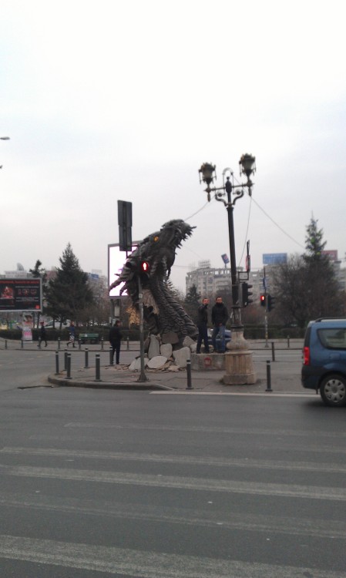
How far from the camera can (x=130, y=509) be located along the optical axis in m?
5.09

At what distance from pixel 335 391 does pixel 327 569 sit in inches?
294

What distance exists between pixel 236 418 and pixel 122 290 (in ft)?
35.1

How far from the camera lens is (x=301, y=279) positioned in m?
58.1

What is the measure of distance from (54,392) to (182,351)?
215 inches

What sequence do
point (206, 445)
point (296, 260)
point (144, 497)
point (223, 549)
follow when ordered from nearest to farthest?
1. point (223, 549)
2. point (144, 497)
3. point (206, 445)
4. point (296, 260)

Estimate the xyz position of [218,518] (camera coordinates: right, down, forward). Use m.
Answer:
(0.40, 2.01, 4.82)

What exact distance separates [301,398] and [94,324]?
6121 cm

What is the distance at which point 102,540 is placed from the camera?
441cm

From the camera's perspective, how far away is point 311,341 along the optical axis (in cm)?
1142

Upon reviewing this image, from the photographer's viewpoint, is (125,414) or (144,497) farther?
(125,414)

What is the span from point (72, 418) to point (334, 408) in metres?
5.06

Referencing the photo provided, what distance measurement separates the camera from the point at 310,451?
721 cm

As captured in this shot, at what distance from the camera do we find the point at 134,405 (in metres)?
11.6

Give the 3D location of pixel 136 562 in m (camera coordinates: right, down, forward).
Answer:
(-0.26, 1.98, 3.98)

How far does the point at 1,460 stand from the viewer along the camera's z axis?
7043 millimetres

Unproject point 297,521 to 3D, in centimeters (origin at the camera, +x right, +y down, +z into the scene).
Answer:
(107, 199, 473)

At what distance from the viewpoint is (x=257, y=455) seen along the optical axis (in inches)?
278

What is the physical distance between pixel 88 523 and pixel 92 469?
1.75 meters

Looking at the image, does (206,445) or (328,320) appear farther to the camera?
(328,320)

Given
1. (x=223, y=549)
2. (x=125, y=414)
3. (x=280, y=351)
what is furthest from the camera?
(x=280, y=351)

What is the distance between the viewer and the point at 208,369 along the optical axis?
57.7ft

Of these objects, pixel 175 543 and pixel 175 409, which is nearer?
pixel 175 543
